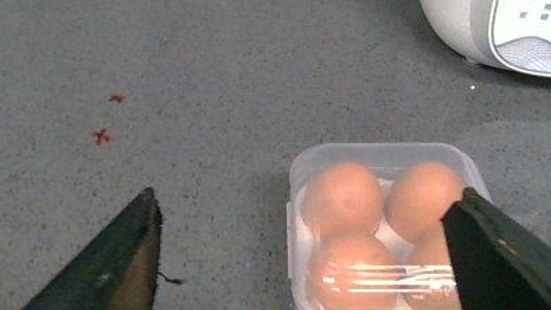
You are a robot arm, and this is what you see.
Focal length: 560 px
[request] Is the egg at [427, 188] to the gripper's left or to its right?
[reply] Right.
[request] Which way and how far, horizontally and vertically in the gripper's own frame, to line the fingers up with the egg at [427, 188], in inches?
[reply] Right: 3.2 inches, down: 4.5 inches.
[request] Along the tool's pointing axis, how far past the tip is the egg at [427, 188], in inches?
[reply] 5.6 inches.
